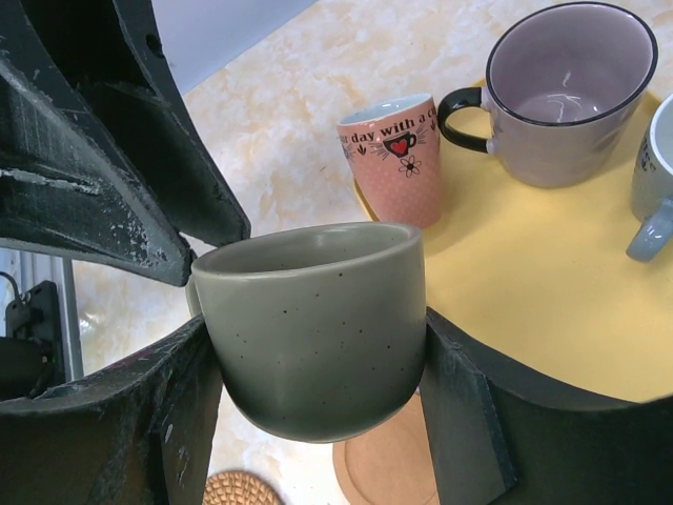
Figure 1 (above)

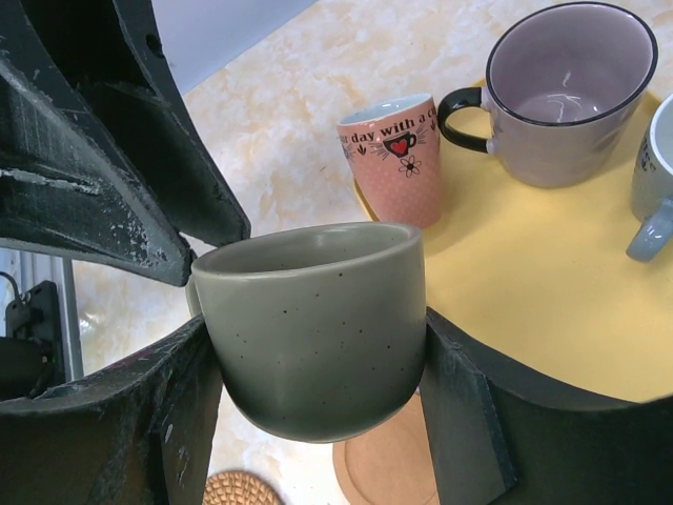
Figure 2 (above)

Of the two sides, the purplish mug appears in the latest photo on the right.
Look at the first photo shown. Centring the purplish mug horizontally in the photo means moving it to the left.
